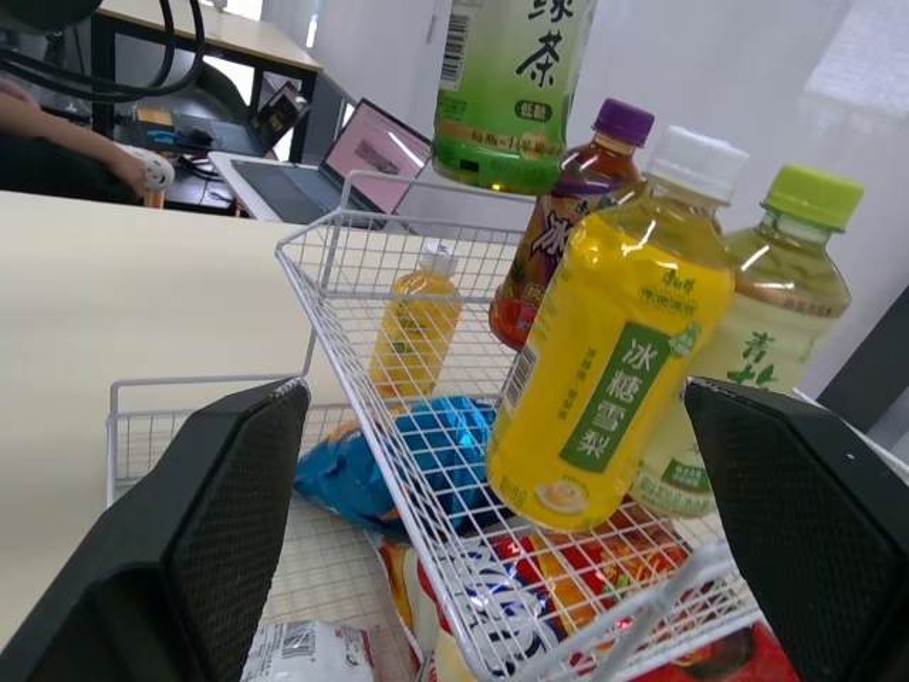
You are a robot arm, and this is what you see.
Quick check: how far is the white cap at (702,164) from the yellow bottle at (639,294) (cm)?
Approximately 4.8 centimetres
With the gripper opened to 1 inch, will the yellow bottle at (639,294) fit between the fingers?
No
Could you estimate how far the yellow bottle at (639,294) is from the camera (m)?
Approximately 0.192 metres
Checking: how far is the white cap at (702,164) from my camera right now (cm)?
Approximately 18.6 centimetres
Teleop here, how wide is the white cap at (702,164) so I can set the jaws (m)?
Approximately 0.019 metres
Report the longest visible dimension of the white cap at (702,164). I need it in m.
Approximately 0.029 metres
